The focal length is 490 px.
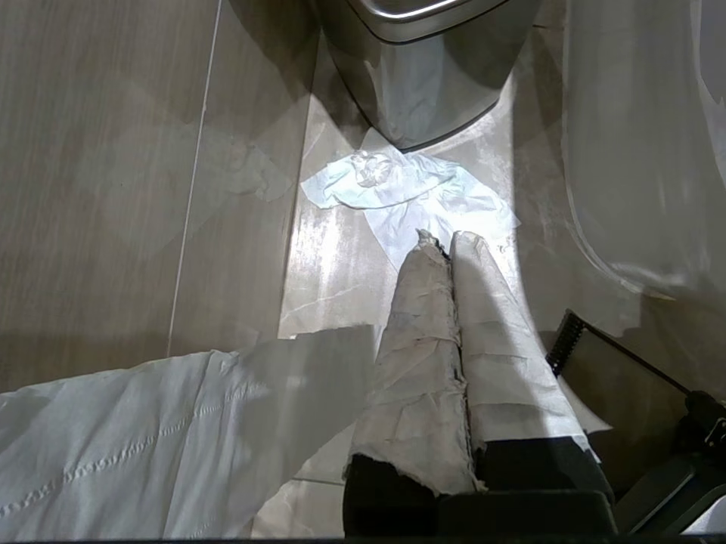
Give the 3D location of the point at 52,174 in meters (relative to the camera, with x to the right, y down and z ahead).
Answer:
(-0.139, -0.044, 0.233)

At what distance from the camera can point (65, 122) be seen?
0.777ft

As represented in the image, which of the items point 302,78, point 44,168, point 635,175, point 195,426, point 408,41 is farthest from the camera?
point 302,78

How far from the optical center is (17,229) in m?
0.218

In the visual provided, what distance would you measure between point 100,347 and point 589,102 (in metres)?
0.545

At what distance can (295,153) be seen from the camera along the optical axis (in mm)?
602

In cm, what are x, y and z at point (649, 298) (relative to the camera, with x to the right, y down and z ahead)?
(35.1, 3.2, 57.6)

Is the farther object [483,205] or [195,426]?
[483,205]

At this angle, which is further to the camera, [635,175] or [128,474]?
[635,175]

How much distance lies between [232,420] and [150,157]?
18.7 cm

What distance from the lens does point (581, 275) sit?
1.952ft

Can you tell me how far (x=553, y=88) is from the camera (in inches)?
24.64

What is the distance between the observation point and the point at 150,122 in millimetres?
304

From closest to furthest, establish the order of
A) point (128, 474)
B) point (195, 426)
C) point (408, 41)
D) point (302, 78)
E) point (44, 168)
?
1. point (128, 474)
2. point (195, 426)
3. point (44, 168)
4. point (408, 41)
5. point (302, 78)

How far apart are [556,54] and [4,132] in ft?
2.046

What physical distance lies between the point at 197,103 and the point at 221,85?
43 millimetres

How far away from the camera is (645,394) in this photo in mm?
563

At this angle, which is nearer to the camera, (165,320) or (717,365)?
(165,320)

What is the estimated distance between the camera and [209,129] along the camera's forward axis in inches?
14.95

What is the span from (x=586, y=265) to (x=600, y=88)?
0.208 metres

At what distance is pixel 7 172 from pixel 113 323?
0.369ft

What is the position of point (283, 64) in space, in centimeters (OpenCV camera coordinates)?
(-8.1, -21.6, 52.3)

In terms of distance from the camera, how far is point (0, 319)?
0.711ft
